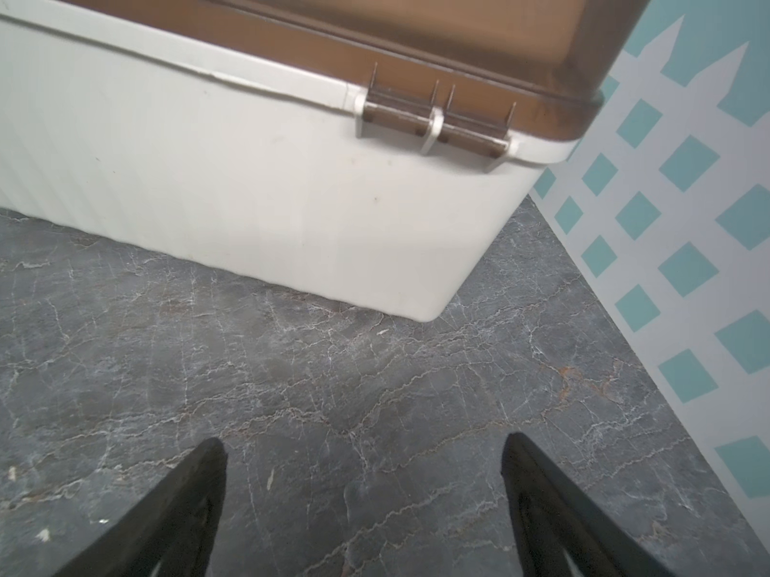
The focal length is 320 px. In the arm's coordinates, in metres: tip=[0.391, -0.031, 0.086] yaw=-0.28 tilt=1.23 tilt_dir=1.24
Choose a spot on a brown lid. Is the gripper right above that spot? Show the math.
Brown lid: pixel (444, 43)
Where the gripper would land: (334, 517)
Error right in the picture ≈ 0.015 m
Error up in the picture ≈ 0.106 m
Picture right, in the arm's axes = (cos(yaw), sin(yaw)) = (cos(-0.28), sin(-0.28)) = (0.961, -0.276)
Picture up, in the arm's axes = (-sin(yaw), cos(yaw)) = (0.276, 0.961)
Move = error right × picture right + error up × picture up = 0.015 × (0.961, -0.276) + 0.106 × (0.276, 0.961) = (0.044, 0.098) m
Target = tip + move = (0.391, -0.031) + (0.044, 0.098) = (0.435, 0.067) m
Length of the move = √(0.044² + 0.098²) = 0.107 m
Lined up (within 0.02 m)? 0.107 ≥ 0.02, so no
